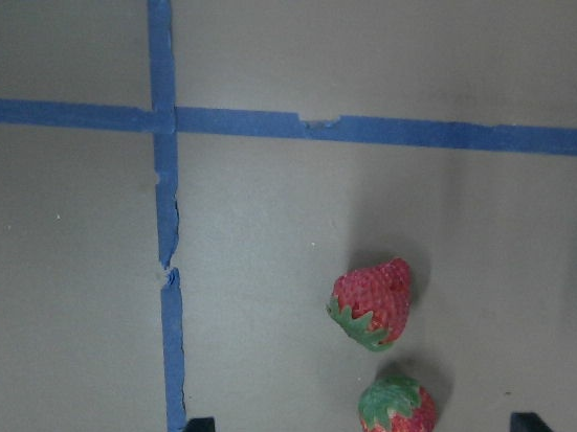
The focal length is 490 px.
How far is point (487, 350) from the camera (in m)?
0.207
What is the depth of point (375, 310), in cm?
17.8
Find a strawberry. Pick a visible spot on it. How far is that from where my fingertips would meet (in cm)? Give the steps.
Where the fingertips would meet: pixel (359, 427), depth: about 16.0 cm
Strawberry: pixel (369, 303), depth: about 17.8 cm
Forward = object depth - fingertip depth = 17.8 - 16.0 = 1.8 cm
Right of the fingertips: about 0.5 cm
Down from the fingertips: about -3.9 cm
Distance = sqrt(forward^2 + right^2 + down^2) = sqrt(1.8^2 + 0.5^2 + (-3.9)^2) = 4.3 cm
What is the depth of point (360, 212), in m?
0.196
